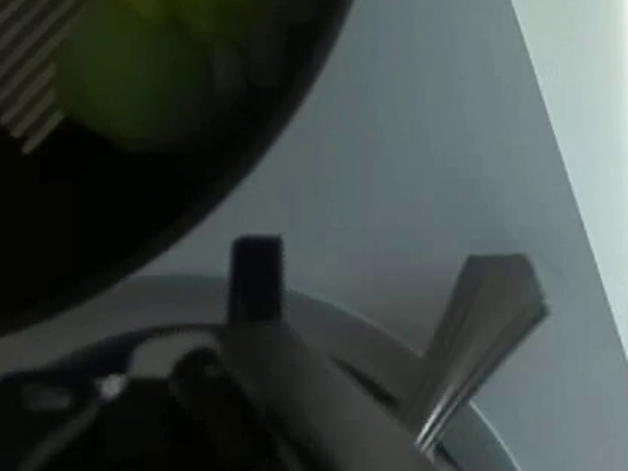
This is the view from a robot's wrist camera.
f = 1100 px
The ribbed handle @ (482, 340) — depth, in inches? I'd estimate 9.6 in.
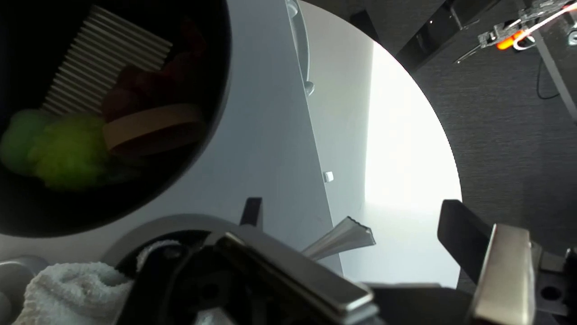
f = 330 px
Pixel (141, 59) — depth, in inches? I'd estimate 7.8 in.
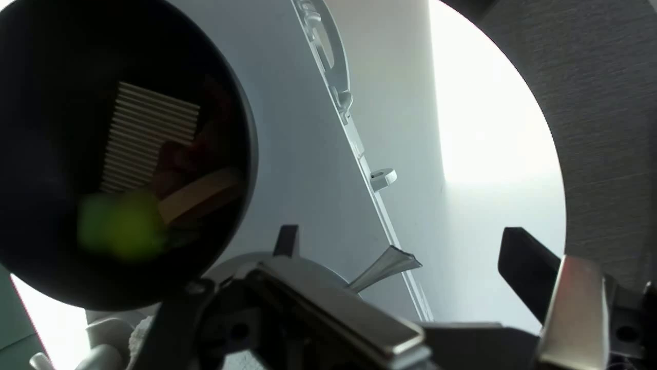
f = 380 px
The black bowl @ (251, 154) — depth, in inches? I'd estimate 7.1 in.
